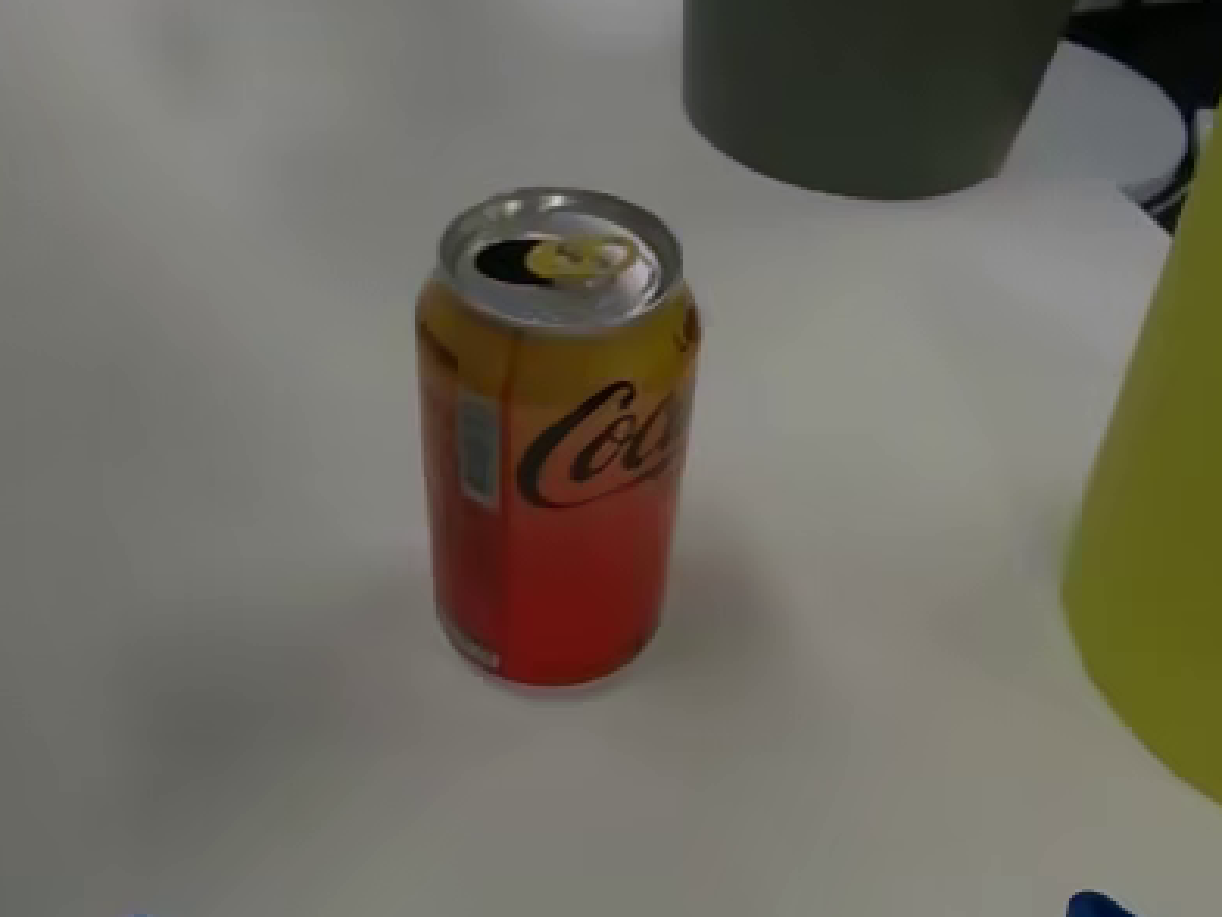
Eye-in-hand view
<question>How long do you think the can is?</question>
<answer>It comes to about 128 mm.</answer>
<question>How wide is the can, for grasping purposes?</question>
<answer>It's about 61 mm across.</answer>
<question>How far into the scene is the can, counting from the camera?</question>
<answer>Depth: 257 mm.</answer>
